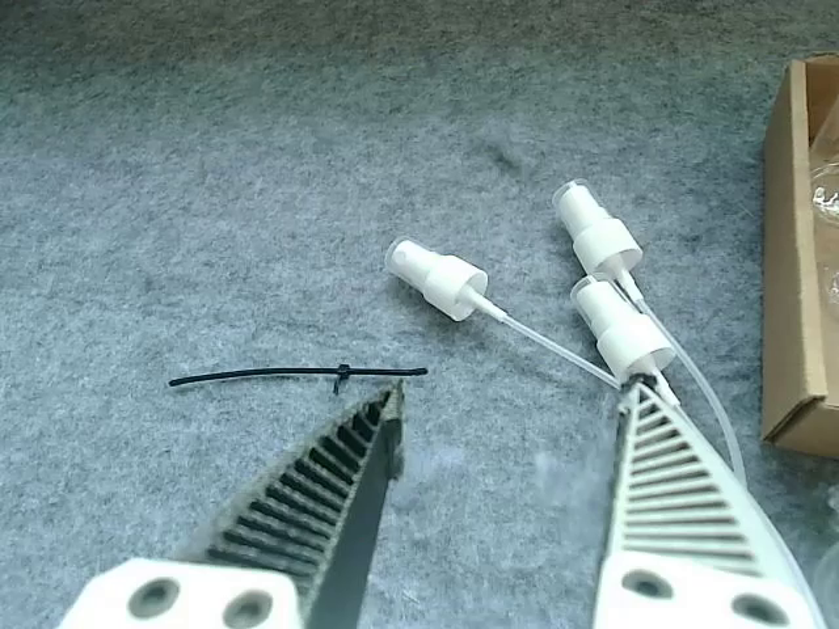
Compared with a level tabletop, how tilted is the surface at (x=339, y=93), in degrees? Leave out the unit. 0
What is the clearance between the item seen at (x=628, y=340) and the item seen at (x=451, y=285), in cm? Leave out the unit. 2.7
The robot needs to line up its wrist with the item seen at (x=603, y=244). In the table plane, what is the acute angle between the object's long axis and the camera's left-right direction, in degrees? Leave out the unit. 66
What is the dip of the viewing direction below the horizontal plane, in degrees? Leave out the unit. 58
